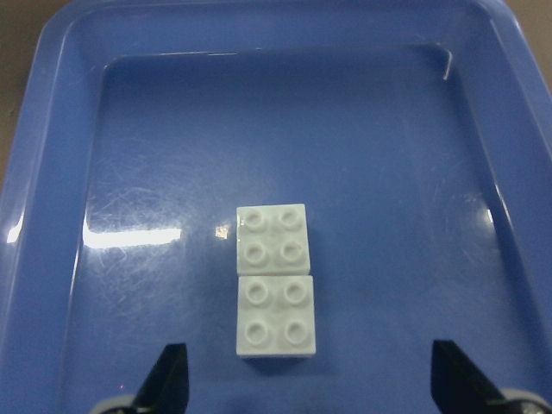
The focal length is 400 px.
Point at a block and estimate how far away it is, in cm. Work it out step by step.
Position in the image: (274, 304)
Edges: (275, 276), (276, 356)
Size in pixels = √((276 − 275)² + (356 − 276)²) = 80 px
Actual size ≈ 3.3 cm
Depth = focal length × actual size ÷ size in pixels = 400 × 3.3 ÷ 80 = 16.5 cm
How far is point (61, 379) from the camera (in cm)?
17.3
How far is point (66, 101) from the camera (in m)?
0.212
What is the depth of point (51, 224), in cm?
18.7
